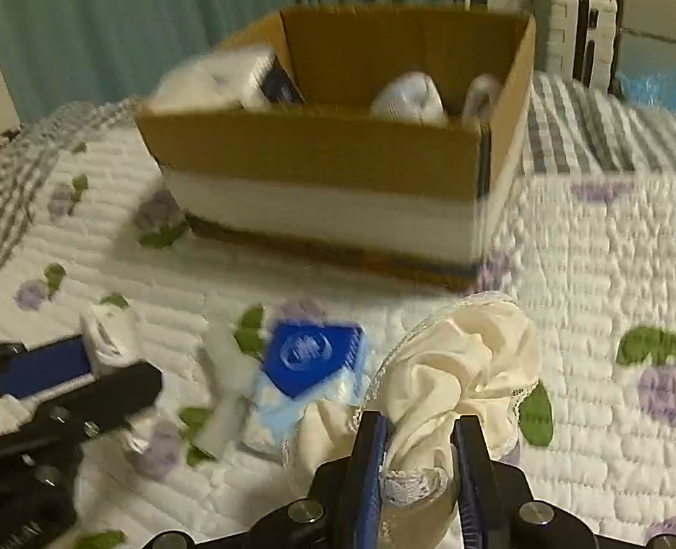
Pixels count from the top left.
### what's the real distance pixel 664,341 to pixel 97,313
27.2 cm

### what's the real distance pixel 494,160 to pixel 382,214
6.5 cm

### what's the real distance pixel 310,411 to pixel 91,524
20.2 cm

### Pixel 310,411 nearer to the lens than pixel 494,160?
yes

